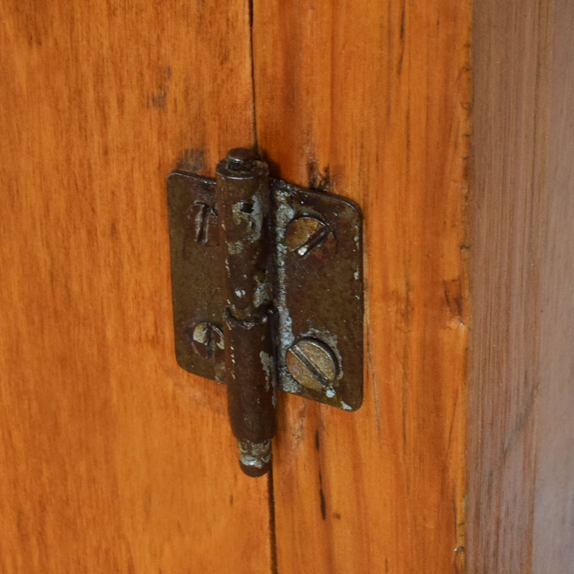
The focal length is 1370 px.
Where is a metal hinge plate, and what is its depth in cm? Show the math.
Pixel: (293, 282)
Opposite edges: (167, 190), (362, 366)
Size in pixels = sqrt((362 - 167)^2 + (366 - 190)^2) = 263 px
Actual size: about 5.5 cm
Depth = focal length * actual size / size in pixels = 1370 * 5.5 / 263 = 28.7 cm
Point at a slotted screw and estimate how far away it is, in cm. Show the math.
Pixel: (312, 364)
Opposite edges: (293, 344), (331, 384)
Size in pixels = sqrt((331 - 293)^2 + (384 - 344)^2) = 55 px
Actual size: about 1.2 cm
Depth = focal length * actual size / size in pixels = 1370 * 1.2 / 55 = 29.9 cm
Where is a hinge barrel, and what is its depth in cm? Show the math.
Pixel: (247, 305)
Opposite edges: (240, 149), (254, 475)
Size in pixels = sqrt((254 - 240)^2 + (475 - 149)^2) = 326 px
Actual size: about 6.7 cm
Depth = focal length * actual size / size in pixels = 1370 * 6.7 / 326 = 28.2 cm
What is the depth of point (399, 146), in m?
0.26
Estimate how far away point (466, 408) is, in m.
0.27
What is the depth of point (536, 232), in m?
0.29
